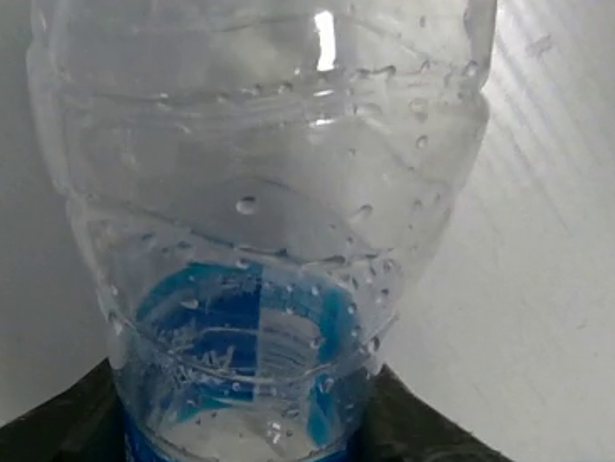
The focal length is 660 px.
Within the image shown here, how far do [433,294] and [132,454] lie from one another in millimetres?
92

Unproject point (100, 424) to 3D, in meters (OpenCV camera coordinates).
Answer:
(-0.030, 0.028, 0.093)

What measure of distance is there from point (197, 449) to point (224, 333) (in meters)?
0.019

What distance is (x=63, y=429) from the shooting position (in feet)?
0.290

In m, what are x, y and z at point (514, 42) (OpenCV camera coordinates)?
(0.045, -0.041, 0.149)

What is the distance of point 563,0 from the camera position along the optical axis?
0.481 ft

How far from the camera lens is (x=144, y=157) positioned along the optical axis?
0.474ft

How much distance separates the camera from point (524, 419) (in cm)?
19.0

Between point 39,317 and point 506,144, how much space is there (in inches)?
4.82

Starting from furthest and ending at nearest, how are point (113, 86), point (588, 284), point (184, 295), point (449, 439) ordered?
1. point (588, 284)
2. point (113, 86)
3. point (184, 295)
4. point (449, 439)

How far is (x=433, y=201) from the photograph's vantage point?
15.9 cm

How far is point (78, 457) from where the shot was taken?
8.0cm

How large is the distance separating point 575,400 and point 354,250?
86mm

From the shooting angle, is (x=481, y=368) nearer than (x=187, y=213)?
No

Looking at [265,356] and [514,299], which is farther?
[514,299]

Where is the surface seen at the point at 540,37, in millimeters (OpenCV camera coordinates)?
(50, -42, 149)

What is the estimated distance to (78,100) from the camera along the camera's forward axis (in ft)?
0.465

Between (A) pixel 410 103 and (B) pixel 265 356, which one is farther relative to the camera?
(A) pixel 410 103

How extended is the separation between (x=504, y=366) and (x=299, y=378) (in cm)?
9.6

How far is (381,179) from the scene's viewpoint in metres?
0.151

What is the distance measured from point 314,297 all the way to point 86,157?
6.8 centimetres

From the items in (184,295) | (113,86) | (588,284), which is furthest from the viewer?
(588,284)

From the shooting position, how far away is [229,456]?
99 millimetres
